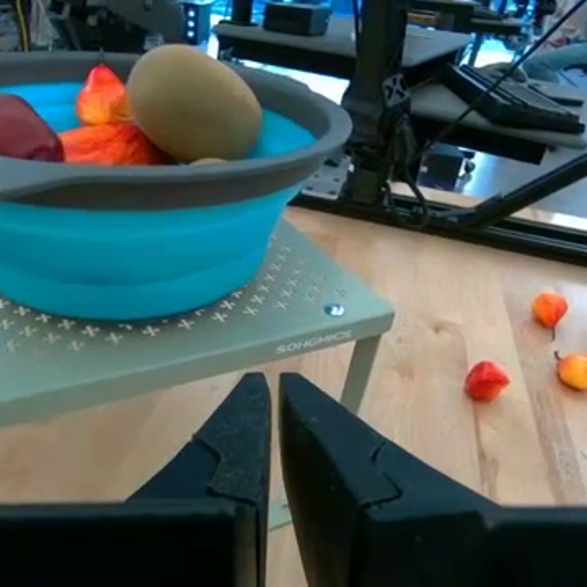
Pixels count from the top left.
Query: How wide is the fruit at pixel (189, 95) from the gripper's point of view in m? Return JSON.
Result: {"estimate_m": 0.068}
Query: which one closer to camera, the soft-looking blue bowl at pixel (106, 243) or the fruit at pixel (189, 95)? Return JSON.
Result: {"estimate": "soft-looking blue bowl"}
